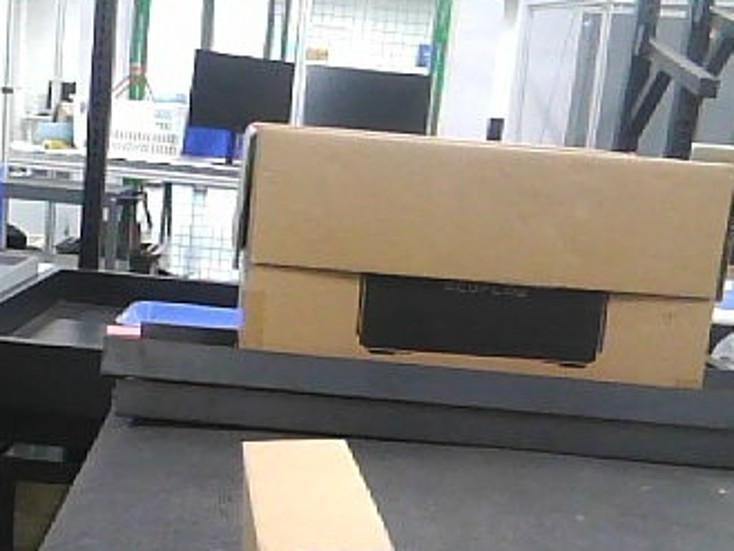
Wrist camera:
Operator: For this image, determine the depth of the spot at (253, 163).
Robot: 104.3 cm
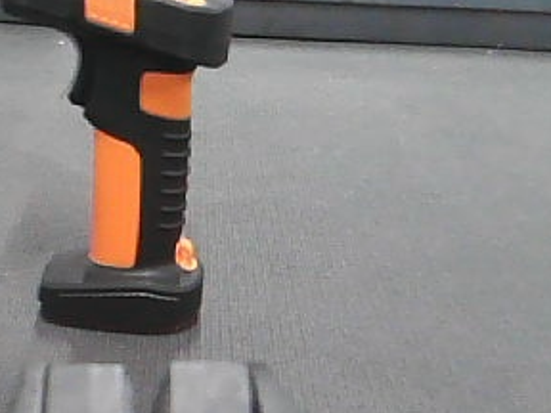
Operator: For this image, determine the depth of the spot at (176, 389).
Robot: 10.3 cm
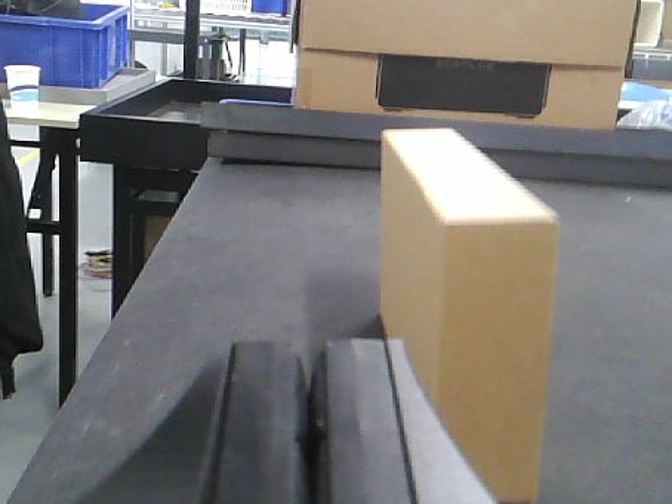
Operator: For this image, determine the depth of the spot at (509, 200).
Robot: 37.4 cm
